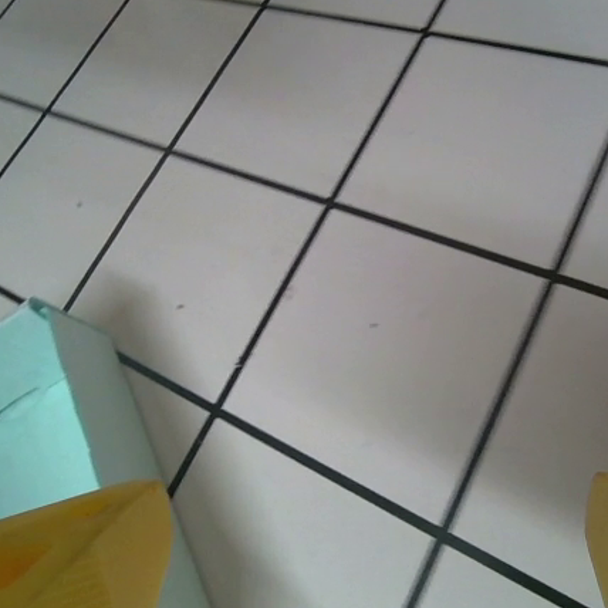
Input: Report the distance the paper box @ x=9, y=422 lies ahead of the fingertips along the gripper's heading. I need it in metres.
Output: 0.130
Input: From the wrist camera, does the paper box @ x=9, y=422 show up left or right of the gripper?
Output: left
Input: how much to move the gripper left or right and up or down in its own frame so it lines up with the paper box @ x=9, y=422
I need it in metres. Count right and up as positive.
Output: (-0.161, -0.088)
